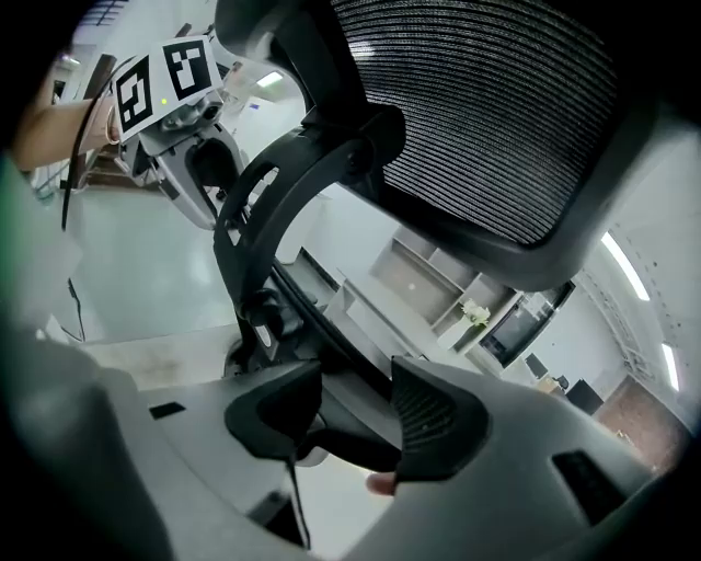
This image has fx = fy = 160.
the point at (405, 273) distance to camera: 1.23 m
the point at (372, 228) depth estimate: 1.37 m
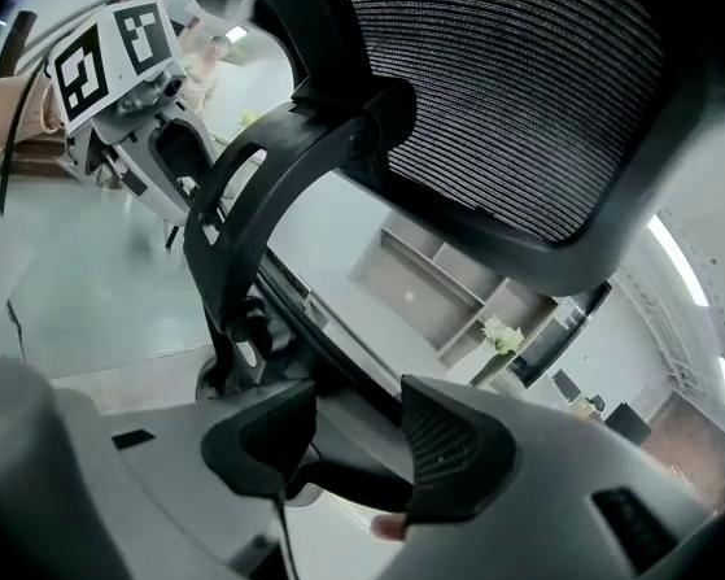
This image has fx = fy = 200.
the point at (367, 297) distance to camera: 1.03 m
the point at (481, 336) depth estimate: 0.77 m
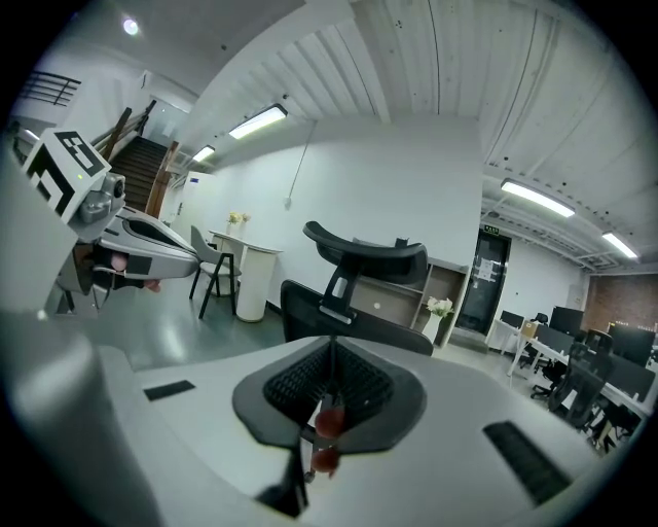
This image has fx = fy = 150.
the point at (265, 234) distance to camera: 1.92 m
the point at (238, 165) depth estimate: 2.56 m
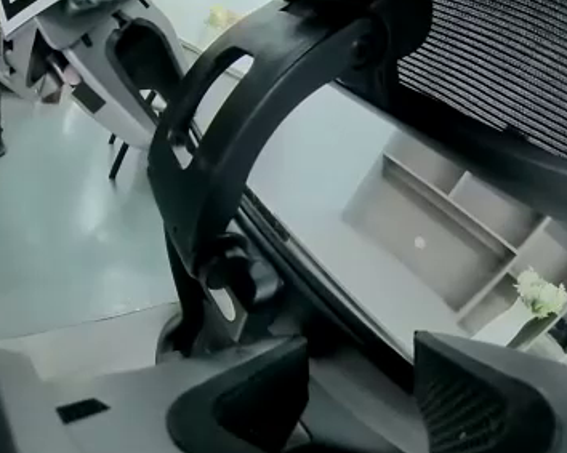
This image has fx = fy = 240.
the point at (418, 324) distance to camera: 0.62 m
the point at (365, 151) depth estimate: 1.03 m
